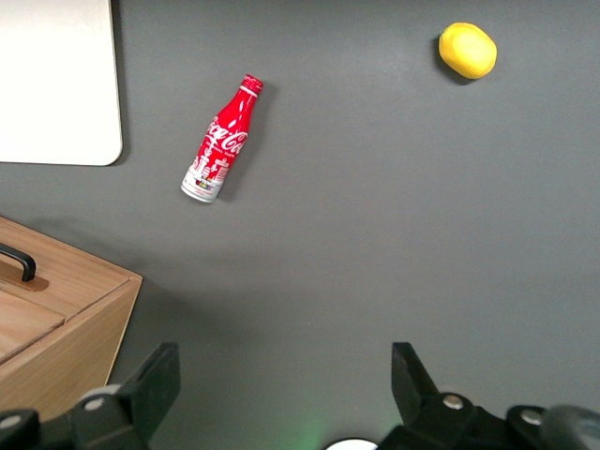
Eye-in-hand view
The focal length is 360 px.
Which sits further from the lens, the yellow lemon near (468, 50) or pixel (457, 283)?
pixel (457, 283)
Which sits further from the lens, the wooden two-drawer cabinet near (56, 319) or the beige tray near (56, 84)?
the beige tray
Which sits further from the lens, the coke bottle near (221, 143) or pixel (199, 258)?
pixel (199, 258)
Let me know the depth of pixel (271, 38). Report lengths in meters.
0.509 meters
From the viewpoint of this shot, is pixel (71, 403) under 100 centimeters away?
yep
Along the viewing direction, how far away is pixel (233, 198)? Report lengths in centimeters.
56.2 centimeters
